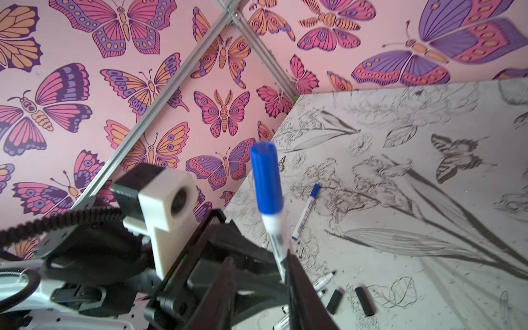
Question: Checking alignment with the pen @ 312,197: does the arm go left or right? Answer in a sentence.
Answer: To grasp the pen @ 312,197, the jaws have to slide right.

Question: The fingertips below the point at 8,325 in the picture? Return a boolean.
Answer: False.

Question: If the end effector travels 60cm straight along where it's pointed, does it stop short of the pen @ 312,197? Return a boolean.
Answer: false

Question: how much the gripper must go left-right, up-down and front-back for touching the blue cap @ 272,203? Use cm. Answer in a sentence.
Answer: Using the gripper's own axes, the move from the fingertips to the blue cap @ 272,203 is 0.8cm to the right, 2.8cm up and 1.2cm forward.

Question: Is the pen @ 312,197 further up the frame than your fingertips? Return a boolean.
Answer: True.

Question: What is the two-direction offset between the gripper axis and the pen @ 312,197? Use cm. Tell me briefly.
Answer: You'd move 13.4cm to the right and 19.1cm down.

